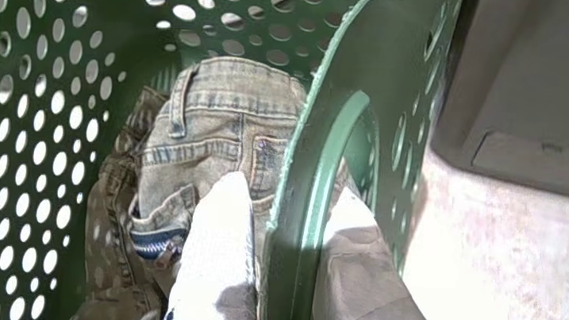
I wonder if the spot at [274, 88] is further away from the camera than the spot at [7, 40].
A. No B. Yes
B. Yes
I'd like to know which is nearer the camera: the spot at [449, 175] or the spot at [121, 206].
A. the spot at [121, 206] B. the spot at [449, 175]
A. the spot at [121, 206]
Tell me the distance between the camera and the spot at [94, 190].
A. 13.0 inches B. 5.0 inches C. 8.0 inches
A. 13.0 inches
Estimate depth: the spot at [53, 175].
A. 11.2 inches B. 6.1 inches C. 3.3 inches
A. 11.2 inches
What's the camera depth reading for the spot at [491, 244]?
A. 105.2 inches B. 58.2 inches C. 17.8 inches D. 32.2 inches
D. 32.2 inches
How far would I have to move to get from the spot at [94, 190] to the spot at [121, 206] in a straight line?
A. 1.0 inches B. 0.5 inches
A. 1.0 inches
